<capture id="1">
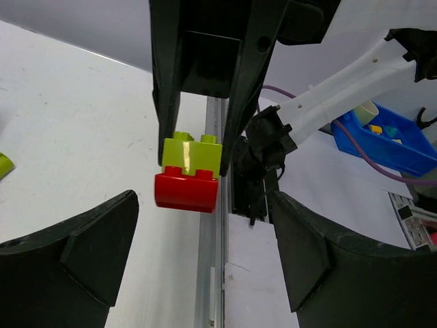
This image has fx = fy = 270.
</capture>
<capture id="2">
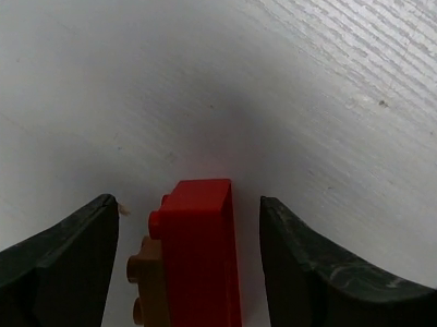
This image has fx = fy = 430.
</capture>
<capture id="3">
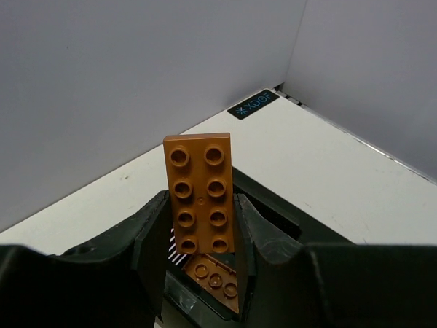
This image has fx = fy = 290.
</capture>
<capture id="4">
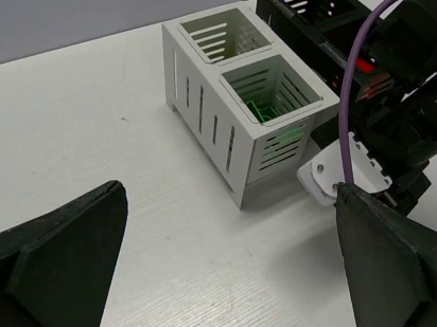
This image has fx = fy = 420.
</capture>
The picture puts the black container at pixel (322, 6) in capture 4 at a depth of fifty-four centimetres.
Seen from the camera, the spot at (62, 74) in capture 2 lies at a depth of fifteen centimetres.
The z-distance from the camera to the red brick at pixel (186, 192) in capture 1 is fourteen centimetres.
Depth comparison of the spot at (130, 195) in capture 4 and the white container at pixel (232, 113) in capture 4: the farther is the spot at (130, 195) in capture 4.
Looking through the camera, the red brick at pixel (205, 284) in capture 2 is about thirteen centimetres away.
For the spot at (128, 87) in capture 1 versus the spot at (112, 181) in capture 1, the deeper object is the spot at (128, 87) in capture 1.
